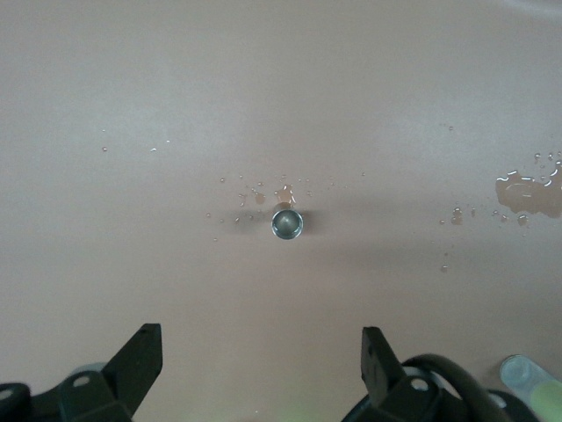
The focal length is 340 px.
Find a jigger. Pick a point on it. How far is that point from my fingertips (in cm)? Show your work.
Where the fingertips would meet: at (262, 343), depth ≈ 16.4 cm
Jigger: at (287, 223), depth ≈ 52.4 cm
Ahead = object depth − fingertip depth = 52.4 − 16.4 = 36.0 cm
Right of the fingertips ≈ 1.6 cm
Down from the fingertips ≈ -4.8 cm
Straight-line distance = √(ahead² + right² + down²) = √(36.0² + 1.6² + (-4.8)²) = 36.4 cm
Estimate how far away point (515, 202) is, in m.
0.646
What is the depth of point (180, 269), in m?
0.642
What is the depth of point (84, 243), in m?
0.627
